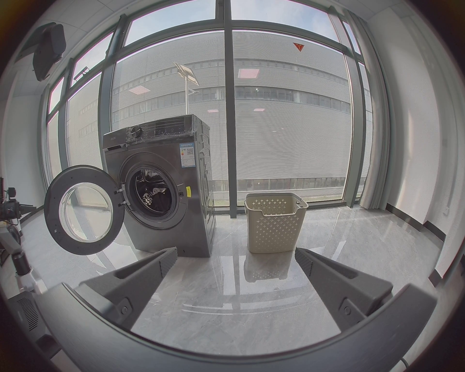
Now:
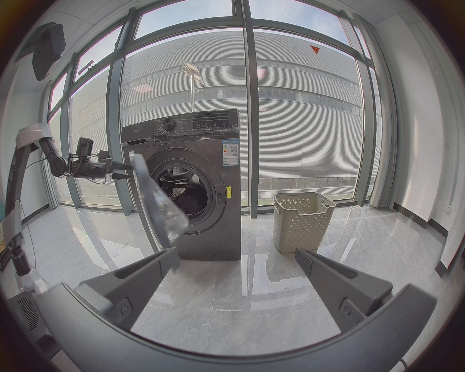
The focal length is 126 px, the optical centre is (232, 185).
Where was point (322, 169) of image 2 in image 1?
[305, 169]
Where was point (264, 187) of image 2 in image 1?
[244, 187]
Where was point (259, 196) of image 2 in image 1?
[239, 196]
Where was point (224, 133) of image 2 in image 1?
[180, 137]
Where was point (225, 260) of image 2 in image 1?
[195, 257]
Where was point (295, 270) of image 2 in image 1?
[262, 272]
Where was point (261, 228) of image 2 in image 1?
[238, 228]
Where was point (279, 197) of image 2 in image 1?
[252, 198]
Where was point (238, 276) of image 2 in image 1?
[205, 273]
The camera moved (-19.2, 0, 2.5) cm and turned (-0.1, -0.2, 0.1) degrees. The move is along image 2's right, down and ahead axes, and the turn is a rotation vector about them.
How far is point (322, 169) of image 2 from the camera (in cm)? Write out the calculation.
Same point in image 1: (305, 169)
Lens distortion: too large to triangulate
Depth: about 115.7 cm
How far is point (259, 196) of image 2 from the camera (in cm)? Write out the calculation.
Same point in image 1: (239, 196)
Lens distortion: small
Without the rotation = (239, 196) rotated by (0.1, 0.2, -0.1) degrees = (239, 196)
Disparity in x = 239 - 259 = -20 px
Pixels from centre = 239 - 232 = 7 px
Depth = (focal length * move right - pixels from centre * move ahead) / disparity = (126 * (-19.2) - 7 * 2.5) / (-20) = (-2419.2 - 17.5) / (-20) = -2436.7 / (-20) = 121.8 cm
